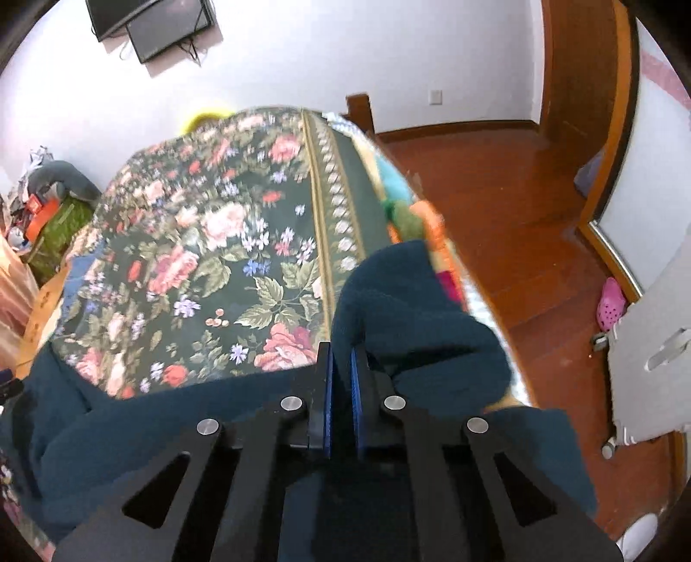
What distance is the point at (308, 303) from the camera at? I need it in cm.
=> 20.1 cm
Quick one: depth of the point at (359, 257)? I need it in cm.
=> 21.0 cm
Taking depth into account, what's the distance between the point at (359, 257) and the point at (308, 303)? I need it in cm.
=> 5.4 cm
